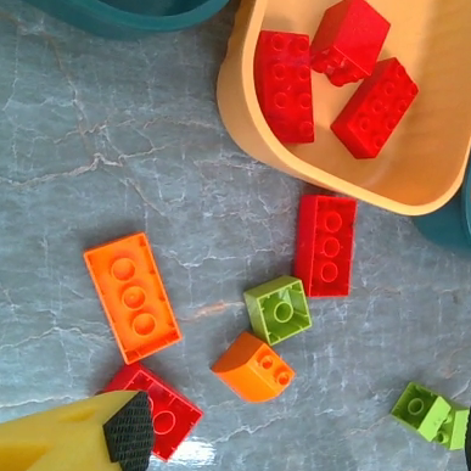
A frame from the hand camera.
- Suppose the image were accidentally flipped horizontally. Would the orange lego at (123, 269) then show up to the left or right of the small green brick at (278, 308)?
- right
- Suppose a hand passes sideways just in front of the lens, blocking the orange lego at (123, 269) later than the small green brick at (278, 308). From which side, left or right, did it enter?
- right
